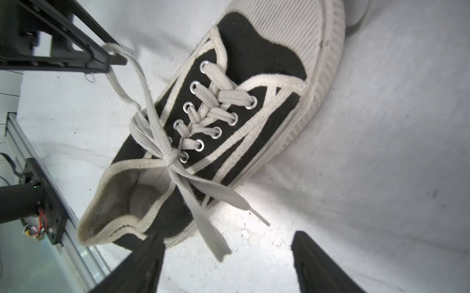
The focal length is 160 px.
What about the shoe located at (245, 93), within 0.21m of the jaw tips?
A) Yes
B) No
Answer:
A
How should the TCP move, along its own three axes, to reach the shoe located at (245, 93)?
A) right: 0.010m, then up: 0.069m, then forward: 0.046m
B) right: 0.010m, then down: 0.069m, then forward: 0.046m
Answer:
A
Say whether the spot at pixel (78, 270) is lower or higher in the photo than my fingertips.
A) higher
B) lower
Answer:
B
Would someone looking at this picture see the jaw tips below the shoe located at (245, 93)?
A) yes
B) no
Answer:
A
